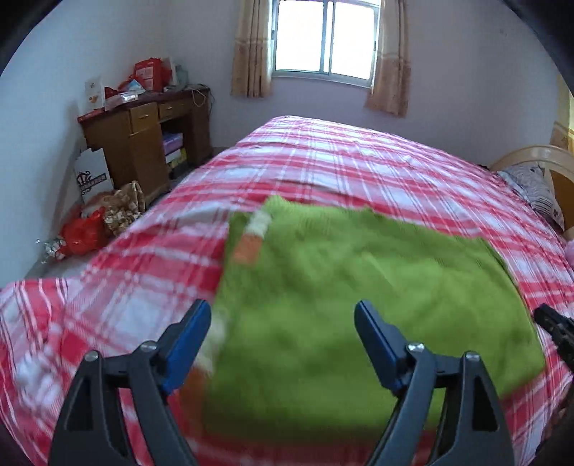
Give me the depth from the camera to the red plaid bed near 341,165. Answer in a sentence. I'd say 0.47 metres.
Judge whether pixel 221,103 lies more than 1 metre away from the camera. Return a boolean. true
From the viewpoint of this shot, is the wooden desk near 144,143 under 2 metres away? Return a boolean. true
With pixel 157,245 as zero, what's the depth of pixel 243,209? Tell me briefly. Looks like 0.06 metres.
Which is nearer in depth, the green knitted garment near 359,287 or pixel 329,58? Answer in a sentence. The green knitted garment near 359,287 is in front.
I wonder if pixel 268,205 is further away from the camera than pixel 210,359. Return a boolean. true
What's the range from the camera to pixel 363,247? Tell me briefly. Somewhere near 0.23 metres.
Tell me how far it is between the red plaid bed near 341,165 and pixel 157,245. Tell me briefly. Approximately 0.42 metres.
